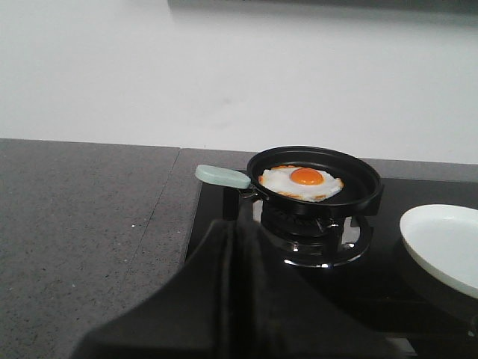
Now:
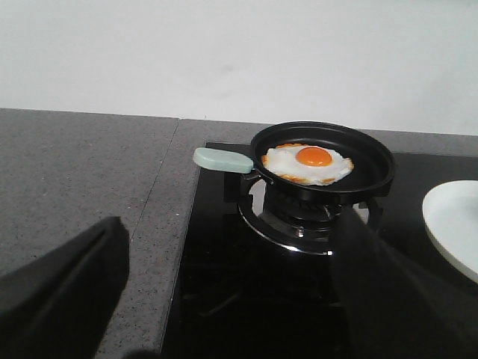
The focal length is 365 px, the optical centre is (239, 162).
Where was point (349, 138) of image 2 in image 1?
[339, 161]
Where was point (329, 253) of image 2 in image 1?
[323, 265]
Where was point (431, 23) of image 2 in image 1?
[411, 60]
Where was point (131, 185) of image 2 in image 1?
[134, 206]
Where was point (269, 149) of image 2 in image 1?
[265, 170]
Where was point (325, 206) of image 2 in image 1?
[317, 220]
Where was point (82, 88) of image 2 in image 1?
[89, 119]
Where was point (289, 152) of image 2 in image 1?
[283, 172]
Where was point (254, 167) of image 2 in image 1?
[251, 185]
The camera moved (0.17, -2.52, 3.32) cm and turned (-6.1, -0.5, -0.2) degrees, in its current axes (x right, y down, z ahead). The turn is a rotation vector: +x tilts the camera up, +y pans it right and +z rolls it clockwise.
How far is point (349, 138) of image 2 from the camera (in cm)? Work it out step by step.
Same point in image 1: (339, 161)
Lens distortion: small
Without the rotation = (339, 161) rotated by (6.1, 0.5, 0.2) degrees = (343, 122)
Parallax in y = 122 − 138 = -16 px
Pixels from centre = 122 − 162 = -40 px
Depth = (focal length × move down − pixels from centre × move ahead) ÷ parallax = (365 × (-2.52) − (-40) × 3.32) ÷ (-16) = (-919.8 − (-132.8)) ÷ (-16) = -787 ÷ (-16) = 49.2 cm
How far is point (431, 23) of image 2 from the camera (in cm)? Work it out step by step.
Same point in image 1: (411, 60)
Lens distortion: small
Without the rotation = (411, 60) rotated by (6.1, 0.5, 0.2) degrees = (422, 17)
Parallax in x = 422 − 431 = -9 px, too small to triangulate
Depth ≈ 61.6 cm
